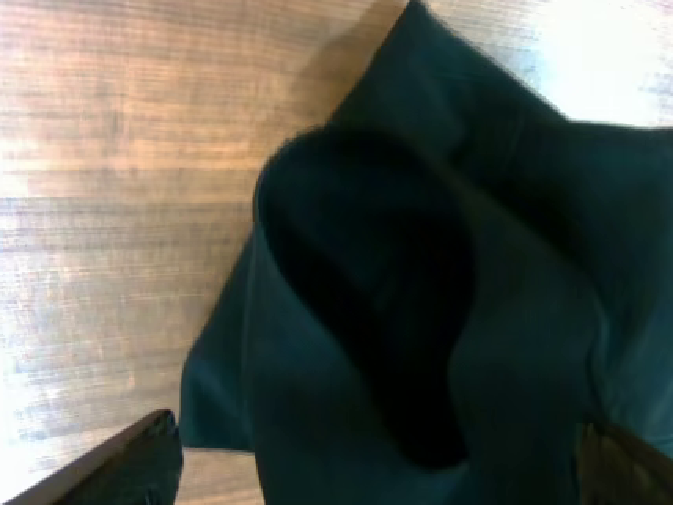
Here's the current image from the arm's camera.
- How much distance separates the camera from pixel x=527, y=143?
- 0.171 meters
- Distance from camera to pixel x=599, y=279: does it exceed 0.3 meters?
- no
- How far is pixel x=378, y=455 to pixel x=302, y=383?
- 0.027 meters
